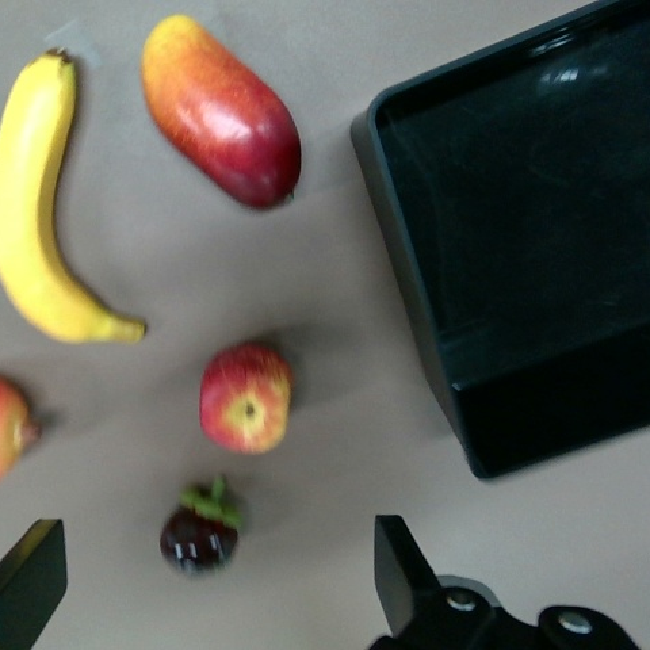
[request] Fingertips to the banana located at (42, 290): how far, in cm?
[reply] Around 24.0 centimeters, I'd say.
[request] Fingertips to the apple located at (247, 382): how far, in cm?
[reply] Around 18.4 centimeters, I'd say.
